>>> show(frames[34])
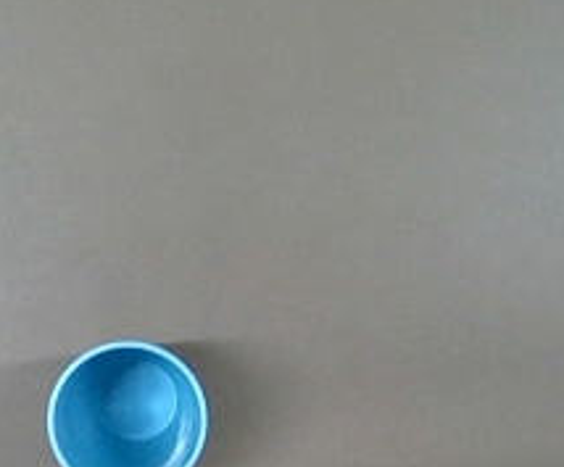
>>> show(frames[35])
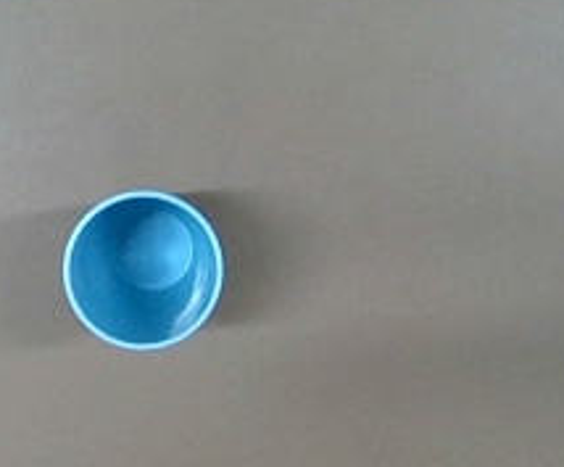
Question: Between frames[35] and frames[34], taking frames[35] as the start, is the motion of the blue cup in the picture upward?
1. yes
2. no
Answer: 2. no

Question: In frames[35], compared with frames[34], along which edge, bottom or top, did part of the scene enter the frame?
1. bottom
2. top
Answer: 1. bottom

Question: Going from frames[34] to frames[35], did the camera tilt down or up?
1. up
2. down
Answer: 2. down

